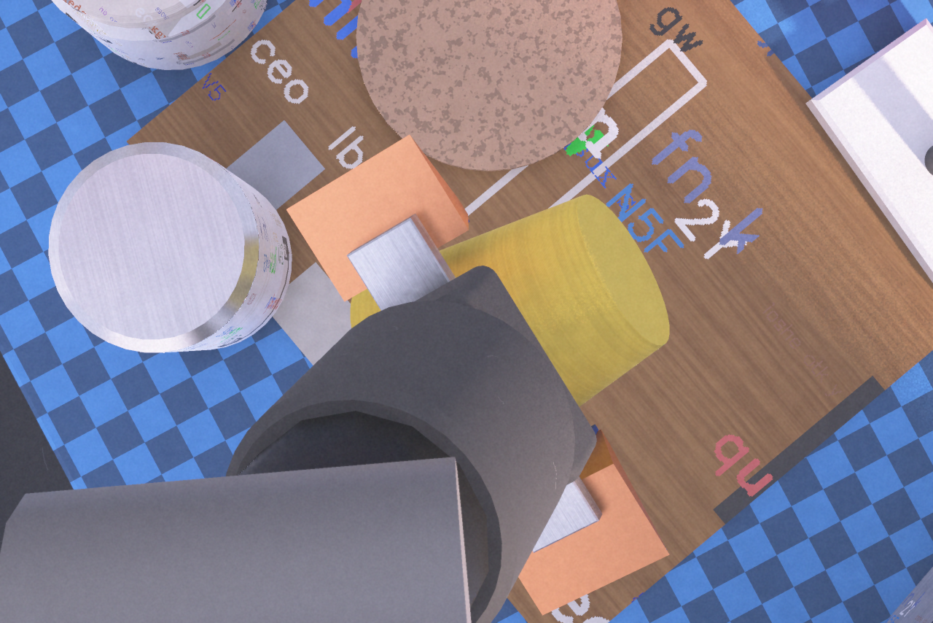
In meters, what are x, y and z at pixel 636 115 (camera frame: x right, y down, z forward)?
(0.064, -0.073, 0.718)

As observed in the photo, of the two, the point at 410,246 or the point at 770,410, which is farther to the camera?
the point at 770,410

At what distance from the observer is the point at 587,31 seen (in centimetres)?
71.4

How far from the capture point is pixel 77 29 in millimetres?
719

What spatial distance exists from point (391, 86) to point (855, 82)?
171 mm

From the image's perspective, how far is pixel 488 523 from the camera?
43.7 centimetres

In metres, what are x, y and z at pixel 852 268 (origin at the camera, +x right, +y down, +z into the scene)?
(0.145, -0.016, 0.717)

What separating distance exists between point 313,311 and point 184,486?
1.118ft

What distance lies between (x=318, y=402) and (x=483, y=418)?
0.039 m

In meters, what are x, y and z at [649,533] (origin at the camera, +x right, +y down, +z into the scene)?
(0.052, 0.064, 0.547)

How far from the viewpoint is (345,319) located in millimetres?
717

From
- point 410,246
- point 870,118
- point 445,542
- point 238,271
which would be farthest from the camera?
point 870,118

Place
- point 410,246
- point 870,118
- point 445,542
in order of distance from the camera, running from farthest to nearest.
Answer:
1. point 870,118
2. point 410,246
3. point 445,542

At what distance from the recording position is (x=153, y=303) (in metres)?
0.595

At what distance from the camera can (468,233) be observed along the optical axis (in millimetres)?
717

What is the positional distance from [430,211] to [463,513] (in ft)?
0.433

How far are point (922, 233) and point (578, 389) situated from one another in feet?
0.625

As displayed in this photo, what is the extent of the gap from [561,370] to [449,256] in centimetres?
5.1

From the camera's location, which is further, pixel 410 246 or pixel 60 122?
pixel 60 122

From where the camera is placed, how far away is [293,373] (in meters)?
0.717

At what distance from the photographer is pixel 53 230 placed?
59.7cm

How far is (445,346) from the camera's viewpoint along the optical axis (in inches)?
18.43
